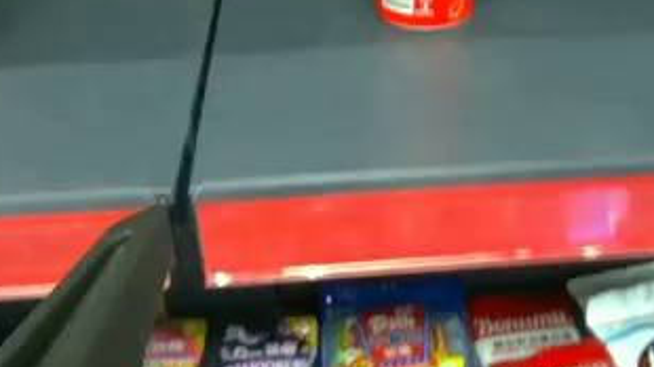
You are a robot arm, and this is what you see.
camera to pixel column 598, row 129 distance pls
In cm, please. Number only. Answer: 36.5
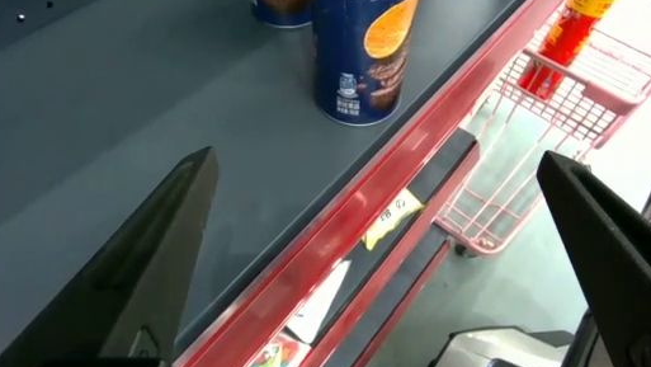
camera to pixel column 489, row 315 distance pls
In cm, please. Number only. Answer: 119.2
